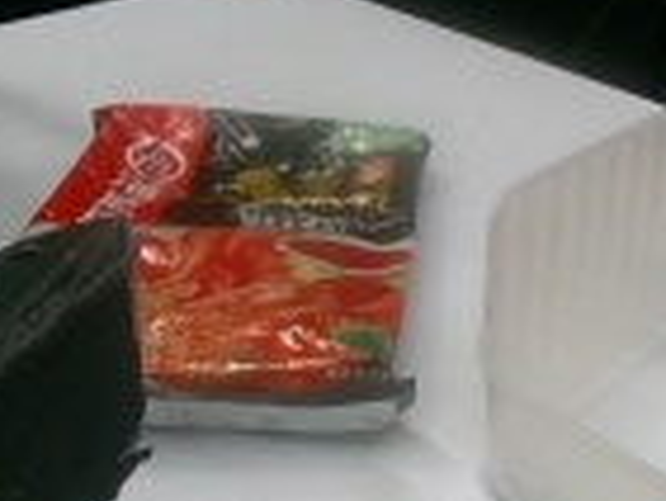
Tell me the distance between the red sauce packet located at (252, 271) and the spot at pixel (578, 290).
Best guess: 108 mm.
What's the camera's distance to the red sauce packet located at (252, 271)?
The camera is 350 mm from the red sauce packet located at (252, 271).
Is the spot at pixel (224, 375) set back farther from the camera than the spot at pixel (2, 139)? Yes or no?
No.
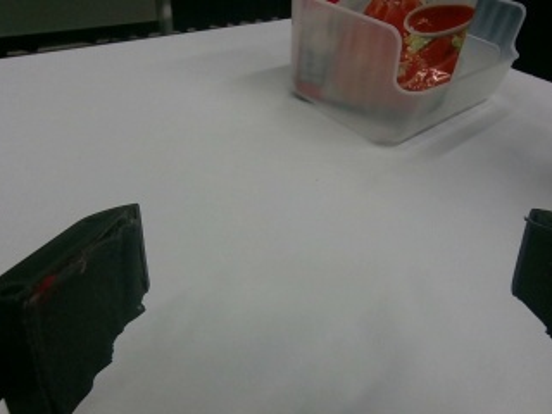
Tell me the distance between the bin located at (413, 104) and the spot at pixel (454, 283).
Best guess: 143 mm.
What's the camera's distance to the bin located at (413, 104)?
The camera is 280 mm from the bin located at (413, 104).
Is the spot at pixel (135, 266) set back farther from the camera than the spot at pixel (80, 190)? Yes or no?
No.
